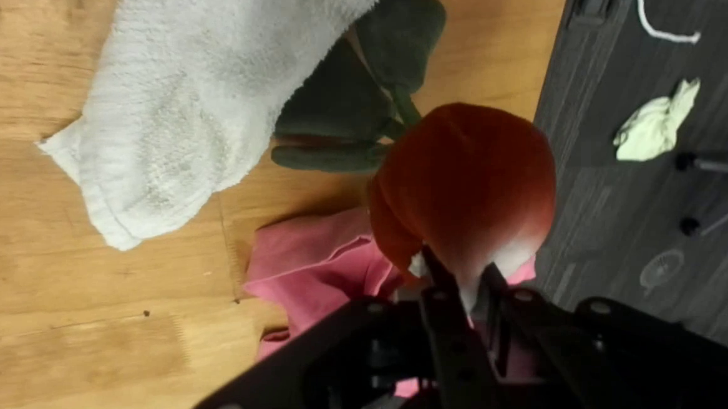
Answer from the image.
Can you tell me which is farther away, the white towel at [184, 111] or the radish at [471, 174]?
the white towel
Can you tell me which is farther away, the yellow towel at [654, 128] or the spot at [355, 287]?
the yellow towel at [654, 128]
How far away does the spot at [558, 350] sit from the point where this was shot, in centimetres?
9.5 cm
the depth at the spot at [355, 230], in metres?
0.284 m
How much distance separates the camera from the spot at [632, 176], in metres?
1.426 m
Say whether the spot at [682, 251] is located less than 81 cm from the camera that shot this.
no
